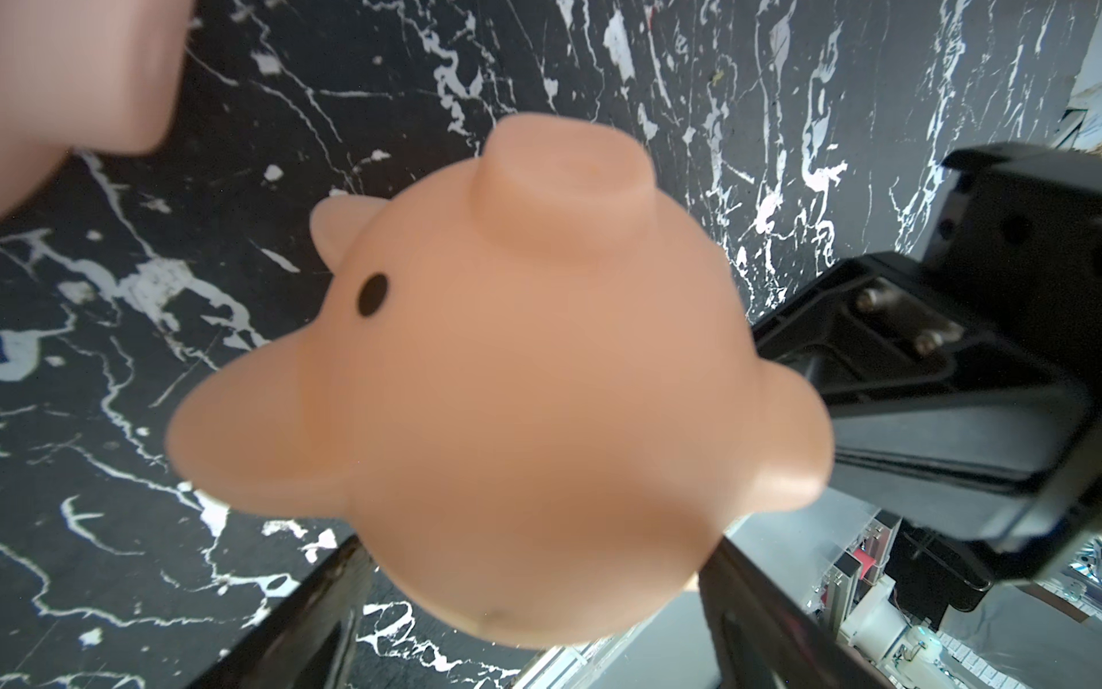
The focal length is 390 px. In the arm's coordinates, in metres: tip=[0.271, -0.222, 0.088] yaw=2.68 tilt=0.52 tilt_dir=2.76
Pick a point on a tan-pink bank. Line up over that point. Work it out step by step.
Tan-pink bank: pixel (89, 55)
Spot straight below the gripper: (444, 397)
Offset right in the image ≈ -0.051 m
Offset up in the image ≈ 0.095 m
Image right, in the arm's axes = (cos(yaw), sin(yaw)) = (cos(2.68), sin(2.68)) = (-0.895, 0.445)
Image up, in the arm's axes = (-sin(yaw), cos(yaw)) = (-0.445, -0.895)
Move = offset right * image right + offset up * image up = -0.051 * (-0.895, 0.445) + 0.095 * (-0.445, -0.895) = (0.003, -0.108) m
Target = tip + move = (0.271, -0.222) + (0.003, -0.108) = (0.274, -0.330) m
Distance to move = sqrt(0.003^2 + (-0.108)^2) = 0.108 m
Lined up already (within 0.02 m)? 0.108 >= 0.02, so no
